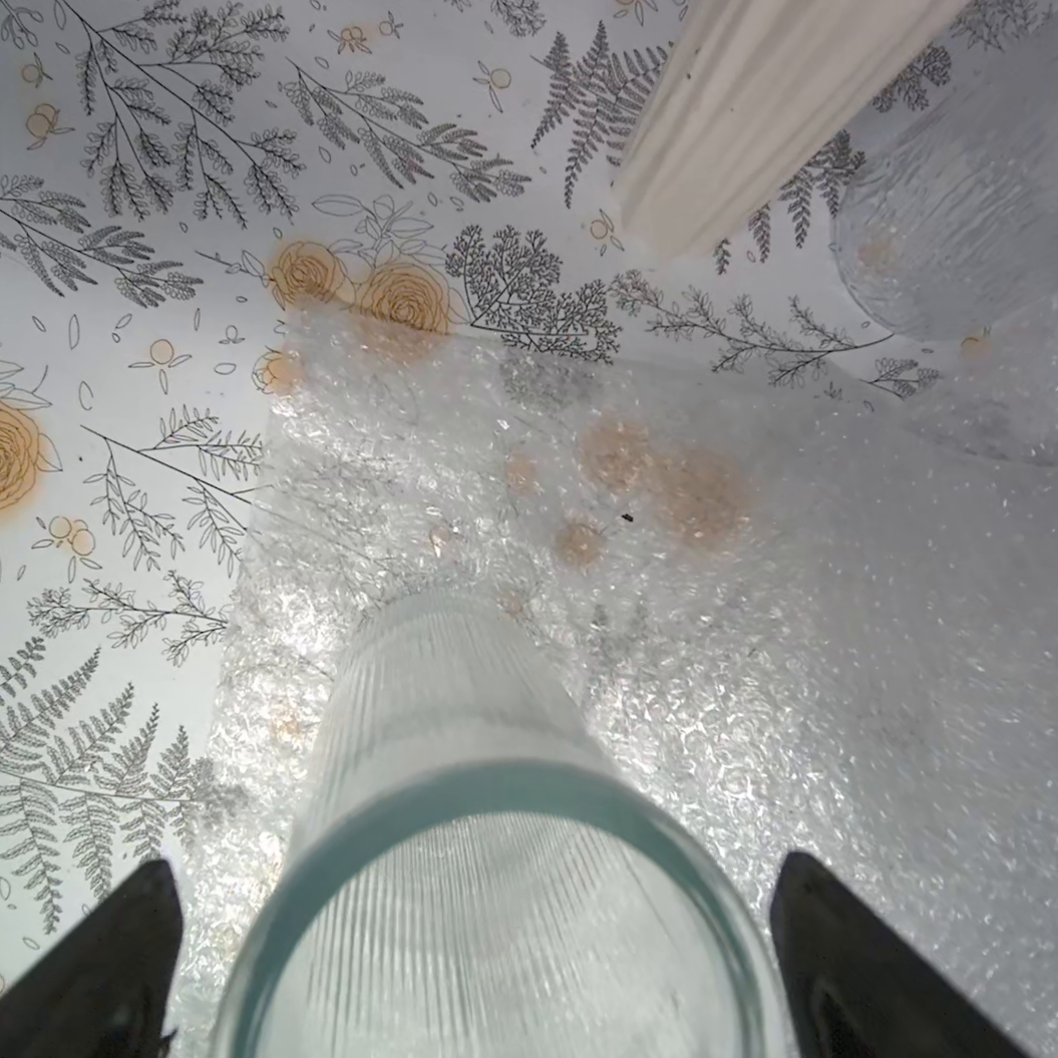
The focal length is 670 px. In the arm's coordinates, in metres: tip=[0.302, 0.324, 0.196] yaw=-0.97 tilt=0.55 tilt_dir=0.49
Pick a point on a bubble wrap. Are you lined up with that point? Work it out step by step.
Bubble wrap: at (998, 641)
Where the gripper would land: (442, 685)
Gap right in the image: about 0.242 m
Gap up in the image: about 0.016 m
Image right, in the arm's axes = (cos(yaw), sin(yaw)) = (cos(-0.97), sin(-0.97)) = (0.565, -0.825)
Image up, in the arm's axes = (-sin(yaw), cos(yaw)) = (0.825, 0.565)
Move = gap right * image right + gap up * image up = 0.242 * (0.565, -0.825) + 0.016 * (0.825, 0.565) = (0.150, -0.191) m
New position = tip + move = (0.302, 0.324) + (0.150, -0.191) = (0.452, 0.133) m
Distance to move = sqrt(0.150^2 + (-0.191)^2) = 0.243 m
Lined up (within 0.02 m)? 0.243 >= 0.02, so no
